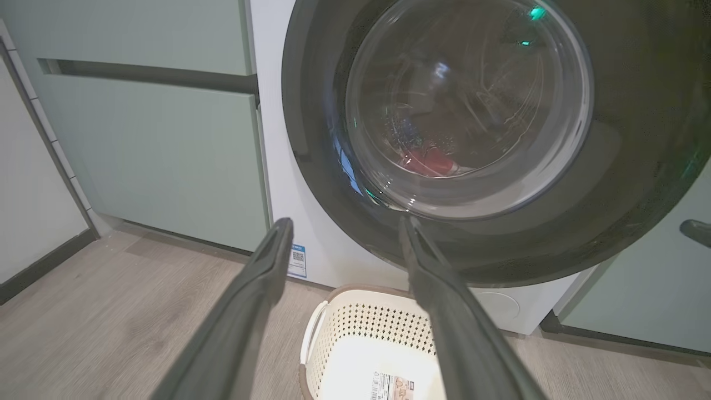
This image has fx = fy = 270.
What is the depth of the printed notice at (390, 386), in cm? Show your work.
Physical span: about 8.0 cm
Edges: (371, 386), (413, 386)
Span in pixels = 413 - 371 = 42 px
Depth = focal length * physical span / span in pixels = 270 * 8.0 / 42 = 51.4 cm
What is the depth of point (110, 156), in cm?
64.0
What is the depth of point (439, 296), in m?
0.07
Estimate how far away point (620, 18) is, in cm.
26.9
